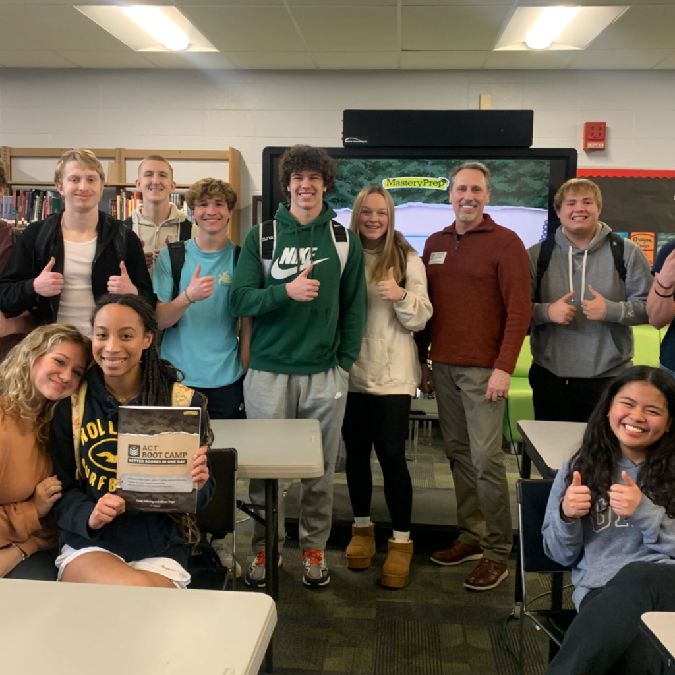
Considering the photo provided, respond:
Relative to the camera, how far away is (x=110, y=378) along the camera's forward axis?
5.15 ft

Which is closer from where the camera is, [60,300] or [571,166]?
[60,300]

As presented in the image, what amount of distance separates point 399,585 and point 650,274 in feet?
5.05

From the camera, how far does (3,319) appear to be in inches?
86.7

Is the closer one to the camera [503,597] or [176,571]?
[176,571]

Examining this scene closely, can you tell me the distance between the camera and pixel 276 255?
229cm

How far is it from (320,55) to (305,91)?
490mm

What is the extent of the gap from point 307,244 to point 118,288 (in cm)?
68

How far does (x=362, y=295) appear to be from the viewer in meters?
2.33

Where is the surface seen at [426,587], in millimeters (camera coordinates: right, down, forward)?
(355, 993, 2475)

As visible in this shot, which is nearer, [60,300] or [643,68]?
[60,300]

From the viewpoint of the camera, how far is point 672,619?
3.22 ft

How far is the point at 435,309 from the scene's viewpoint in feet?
8.18

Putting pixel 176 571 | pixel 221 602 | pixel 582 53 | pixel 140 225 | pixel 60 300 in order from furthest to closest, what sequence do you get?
pixel 582 53 → pixel 140 225 → pixel 60 300 → pixel 176 571 → pixel 221 602

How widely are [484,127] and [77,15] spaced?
2.81 metres

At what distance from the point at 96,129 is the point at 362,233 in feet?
12.5

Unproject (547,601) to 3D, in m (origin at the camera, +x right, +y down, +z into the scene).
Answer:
(0.81, 1.02, 2.41)

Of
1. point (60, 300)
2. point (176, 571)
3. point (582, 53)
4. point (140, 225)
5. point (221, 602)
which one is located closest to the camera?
point (221, 602)

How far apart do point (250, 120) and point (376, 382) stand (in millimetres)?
3591

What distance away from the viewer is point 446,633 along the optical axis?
2160 millimetres

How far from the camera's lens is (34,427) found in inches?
59.2

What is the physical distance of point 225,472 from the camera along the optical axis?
1641 mm

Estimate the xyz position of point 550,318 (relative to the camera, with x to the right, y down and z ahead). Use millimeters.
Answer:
(806, -71, 2355)
